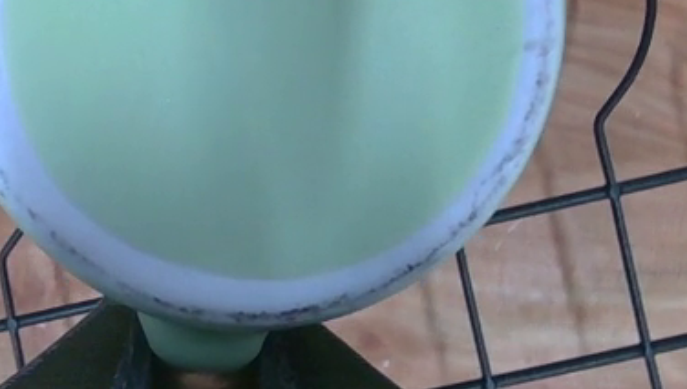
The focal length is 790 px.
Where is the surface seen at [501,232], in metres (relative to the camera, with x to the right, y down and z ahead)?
(0.039, 0.010, 0.209)

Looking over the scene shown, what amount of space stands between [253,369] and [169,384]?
0.011 m

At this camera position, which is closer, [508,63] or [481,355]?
[508,63]

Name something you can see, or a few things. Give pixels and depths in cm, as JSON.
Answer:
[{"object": "pale green mug", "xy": [249, 15], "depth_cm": 6.9}]

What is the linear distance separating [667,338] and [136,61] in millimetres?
181

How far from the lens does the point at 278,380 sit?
8.6cm

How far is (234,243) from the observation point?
0.237ft

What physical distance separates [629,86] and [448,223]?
0.491 feet

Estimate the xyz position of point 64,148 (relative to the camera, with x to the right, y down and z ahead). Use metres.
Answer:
(-0.025, -0.004, 0.068)

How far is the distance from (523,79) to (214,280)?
33 millimetres

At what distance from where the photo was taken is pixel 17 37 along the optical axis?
0.066 metres

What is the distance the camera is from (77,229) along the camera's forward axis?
0.069 meters

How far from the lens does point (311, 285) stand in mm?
74

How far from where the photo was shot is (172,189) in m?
0.070

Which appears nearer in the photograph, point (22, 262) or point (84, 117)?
point (84, 117)

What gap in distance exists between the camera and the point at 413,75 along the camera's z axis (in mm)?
72

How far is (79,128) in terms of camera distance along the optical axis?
68 mm

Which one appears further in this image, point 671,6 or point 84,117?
point 671,6
